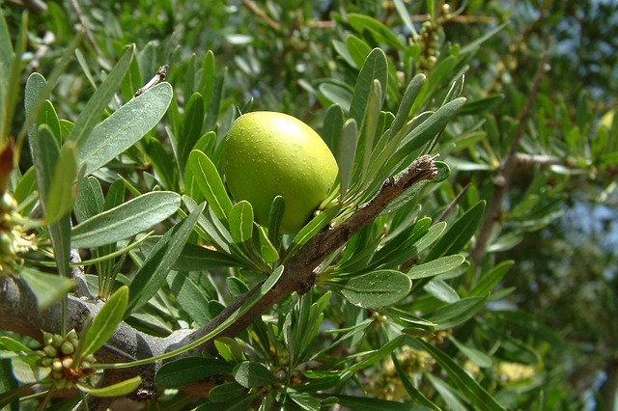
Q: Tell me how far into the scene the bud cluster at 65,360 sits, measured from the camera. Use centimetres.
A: The distance between the lens and the bud cluster at 65,360 is 25.0 cm.
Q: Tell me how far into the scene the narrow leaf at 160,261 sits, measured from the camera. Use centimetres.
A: The distance between the lens and the narrow leaf at 160,261 is 25.2 cm.
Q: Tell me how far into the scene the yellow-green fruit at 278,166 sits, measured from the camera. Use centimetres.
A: The distance between the lens and the yellow-green fruit at 278,166 is 26.1 cm.
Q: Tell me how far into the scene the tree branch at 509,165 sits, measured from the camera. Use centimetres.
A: The distance between the lens and the tree branch at 509,165 is 45.2 cm.
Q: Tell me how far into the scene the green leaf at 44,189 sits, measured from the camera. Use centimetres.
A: The distance between the lens and the green leaf at 44,189 is 22.0 cm.
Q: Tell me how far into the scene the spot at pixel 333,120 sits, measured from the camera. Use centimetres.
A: The distance between the lens and the spot at pixel 333,120 is 30.9 cm.
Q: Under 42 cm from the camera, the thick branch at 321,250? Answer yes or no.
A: Yes.
